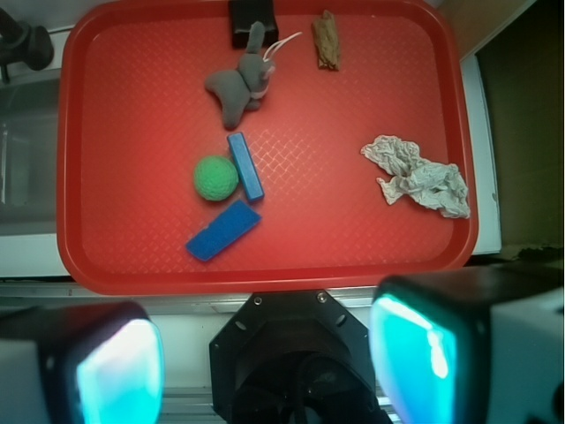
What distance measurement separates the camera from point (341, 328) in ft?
0.87

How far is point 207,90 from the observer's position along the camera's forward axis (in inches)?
11.58

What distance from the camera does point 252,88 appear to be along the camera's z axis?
0.899ft

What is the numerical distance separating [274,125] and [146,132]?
0.13 meters

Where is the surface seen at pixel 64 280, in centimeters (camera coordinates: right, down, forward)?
(-21.2, 6.7, 28.9)

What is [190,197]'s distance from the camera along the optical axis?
0.942 feet

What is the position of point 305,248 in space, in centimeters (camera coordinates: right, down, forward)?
(3.6, 3.2, 28.4)

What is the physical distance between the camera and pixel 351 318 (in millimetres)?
270

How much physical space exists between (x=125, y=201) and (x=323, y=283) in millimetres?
208

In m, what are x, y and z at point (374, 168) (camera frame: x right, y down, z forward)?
(0.106, -0.048, 0.290)

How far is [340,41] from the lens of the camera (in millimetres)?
299

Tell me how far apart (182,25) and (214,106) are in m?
0.10

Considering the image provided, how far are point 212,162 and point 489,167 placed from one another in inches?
11.41

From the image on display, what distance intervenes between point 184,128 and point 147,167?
0.05m

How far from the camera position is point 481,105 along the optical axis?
300 millimetres

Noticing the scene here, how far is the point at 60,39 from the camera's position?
0.30 m

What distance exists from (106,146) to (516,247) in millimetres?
428

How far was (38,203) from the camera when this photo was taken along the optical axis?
29.5cm
